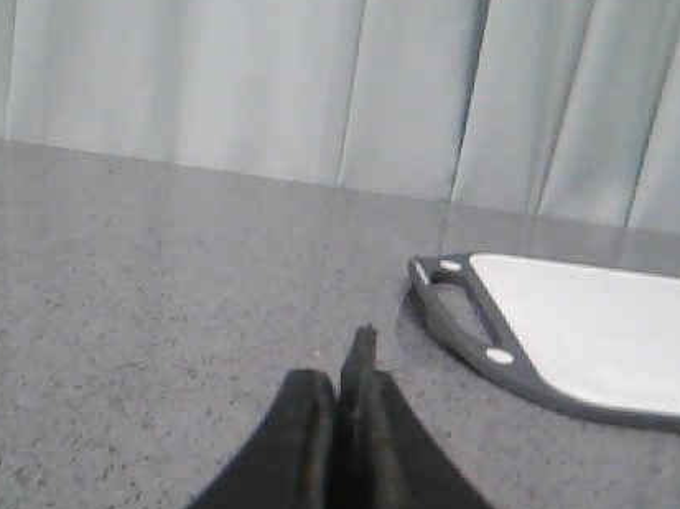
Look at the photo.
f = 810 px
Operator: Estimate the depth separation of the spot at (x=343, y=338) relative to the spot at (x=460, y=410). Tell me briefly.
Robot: Depth difference is 0.060 meters.
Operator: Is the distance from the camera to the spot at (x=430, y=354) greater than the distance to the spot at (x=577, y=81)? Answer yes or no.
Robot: No.
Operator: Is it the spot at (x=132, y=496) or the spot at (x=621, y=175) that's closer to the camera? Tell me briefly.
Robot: The spot at (x=132, y=496) is closest.
